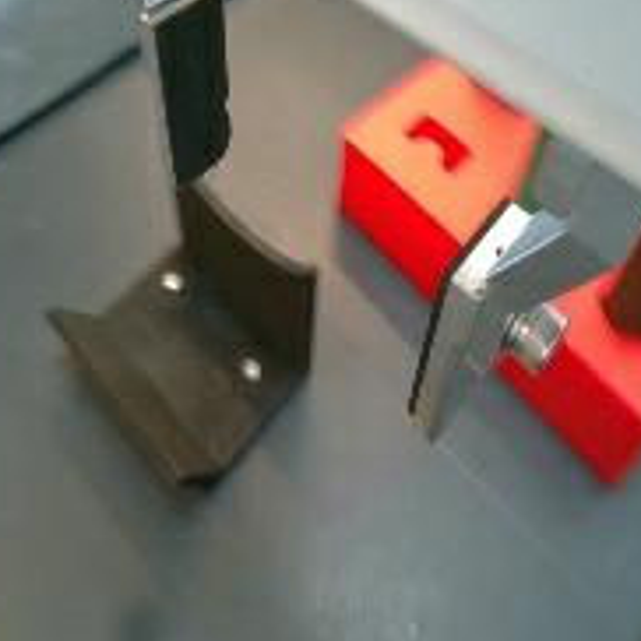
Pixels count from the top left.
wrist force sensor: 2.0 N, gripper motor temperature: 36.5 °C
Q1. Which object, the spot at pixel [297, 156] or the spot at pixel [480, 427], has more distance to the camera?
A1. spot at pixel [297, 156]

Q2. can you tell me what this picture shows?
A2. a close-up of two metal gripper fingers with dark pads, near a black curved holder and a red block-like part with a notch in its top.

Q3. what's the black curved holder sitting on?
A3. a flat grey surface

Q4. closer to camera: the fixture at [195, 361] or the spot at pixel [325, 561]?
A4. spot at pixel [325, 561]

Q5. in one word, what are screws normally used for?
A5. fastening

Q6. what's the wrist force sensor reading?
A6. the wrist force sensor reads 2.0 N.

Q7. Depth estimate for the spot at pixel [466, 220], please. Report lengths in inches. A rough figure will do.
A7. 14

